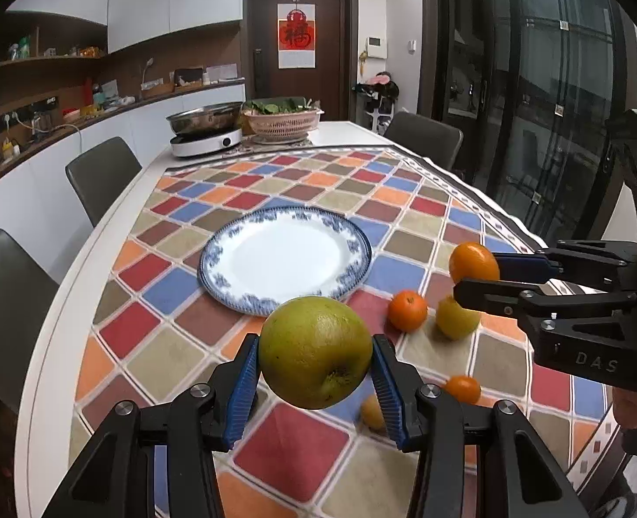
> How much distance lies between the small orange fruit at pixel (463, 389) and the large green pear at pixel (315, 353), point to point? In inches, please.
6.4 inches
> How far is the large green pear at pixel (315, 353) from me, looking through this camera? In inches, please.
3.5 inches
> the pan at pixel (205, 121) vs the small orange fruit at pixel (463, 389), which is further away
the pan
